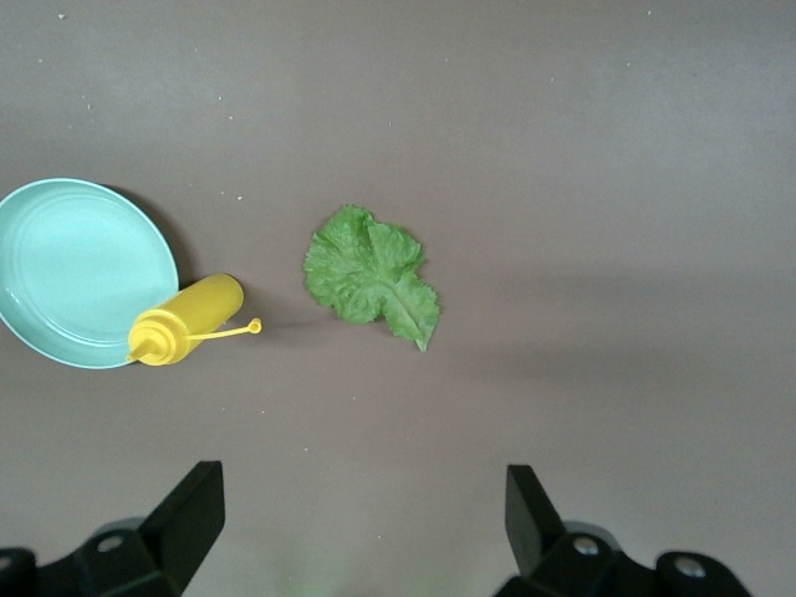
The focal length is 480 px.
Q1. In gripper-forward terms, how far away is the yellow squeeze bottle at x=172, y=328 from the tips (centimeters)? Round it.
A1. 21 centimeters.

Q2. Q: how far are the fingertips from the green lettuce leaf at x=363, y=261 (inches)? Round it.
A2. 14 inches.

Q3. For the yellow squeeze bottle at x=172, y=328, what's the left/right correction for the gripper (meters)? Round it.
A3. Left by 0.16 meters.

